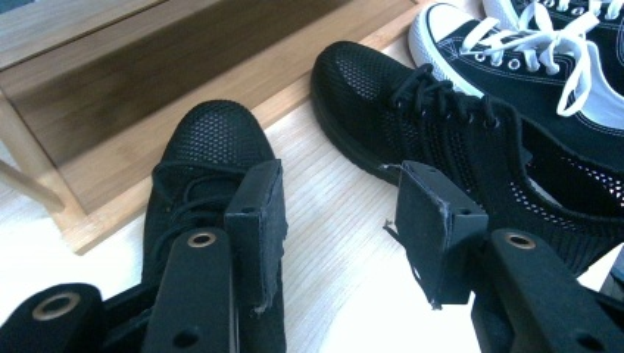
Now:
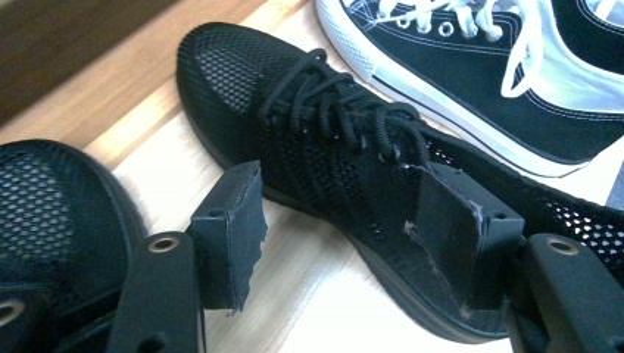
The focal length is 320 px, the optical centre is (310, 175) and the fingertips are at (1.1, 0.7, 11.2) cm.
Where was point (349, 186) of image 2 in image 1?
[455, 148]
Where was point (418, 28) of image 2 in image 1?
[492, 62]
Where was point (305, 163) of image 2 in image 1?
[420, 134]
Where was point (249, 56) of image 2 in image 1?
[375, 64]
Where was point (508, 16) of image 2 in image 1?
[565, 57]
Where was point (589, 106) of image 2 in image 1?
out of view
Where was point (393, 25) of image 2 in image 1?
[472, 58]
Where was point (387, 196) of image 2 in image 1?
[485, 153]
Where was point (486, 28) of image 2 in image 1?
[547, 64]
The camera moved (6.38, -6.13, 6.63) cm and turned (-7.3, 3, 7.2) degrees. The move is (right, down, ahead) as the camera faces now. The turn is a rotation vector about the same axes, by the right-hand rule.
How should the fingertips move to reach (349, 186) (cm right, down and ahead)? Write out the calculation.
Same point in image 1: (455, 148)
Lens distortion: small
Without the rotation = (455, 148) rotated by (7.3, -3, -7.2) degrees = (431, 90)
Shift in y = 90 - 186 = -96 px
Pixels from centre = 90 - 175 = -85 px
Depth = (focal length · move down - pixels from centre · move ahead) / shift = (320 · (-6.13) - (-85) · 6.63) / (-96) = (-1961.6 - (-563.55)) / (-96) = -1398.05 / (-96) = 14.6 cm
Right of the camera = (x - centre x) · depth / focal length = (349 - 310) · 14.6 / 320 = 1.8 cm
Down from the camera = (y - centre y) · depth / focal length = (186 - 175) · 14.6 / 320 = 0.5 cm
Offset = (right, down, depth) - fingertips = (1.8, 0.5, 14.6) - (1.1, 0.7, 11.2) = (0.7, -0.2, 3.4) cm
Between the fingers? no
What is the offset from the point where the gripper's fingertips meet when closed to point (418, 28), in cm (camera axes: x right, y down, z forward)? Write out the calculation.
Same point in image 1: (492, 62)
Lens distortion: small
Without the rotation = (492, 62) rotated by (7.3, -3, -7.2) degrees = (462, -4)
Shift in x = 462 - 418 = 44 px
Pixels from centre = 462 - 310 = 152 px
Depth = (focal length · move right - pixels from centre · move ahead) / shift = (320 · 6.38 - 152 · 6.63) / 44 = (2041.6 - 1007.76) / 44 = 1033.84 / 44 = 23.5 cm
Right of the camera ≈ 8.0 cm
Down from the camera ≈ -10.9 cm
Offset = (right, down, depth) - fingertips = (8.0, -10.9, 23.5) - (1.1, 0.7, 11.2) = (6.9, -11.6, 12.3) cm
Between the fingers? no
